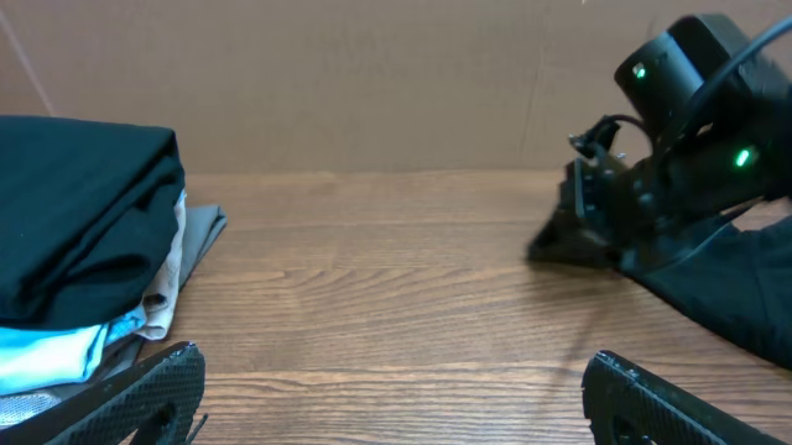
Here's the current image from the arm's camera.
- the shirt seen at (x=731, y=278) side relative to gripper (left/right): Right
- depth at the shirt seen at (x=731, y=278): 38 centimetres
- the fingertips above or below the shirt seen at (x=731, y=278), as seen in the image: Below
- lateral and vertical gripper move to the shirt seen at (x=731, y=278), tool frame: 32 centimetres right, then 14 centimetres down
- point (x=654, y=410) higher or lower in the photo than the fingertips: Lower
